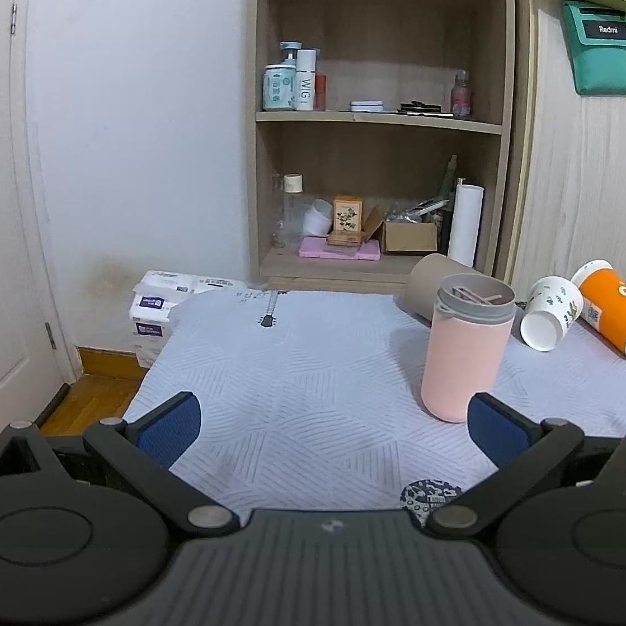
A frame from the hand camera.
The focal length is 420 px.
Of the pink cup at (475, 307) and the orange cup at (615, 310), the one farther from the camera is the orange cup.
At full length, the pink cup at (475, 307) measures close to 12.2 cm.
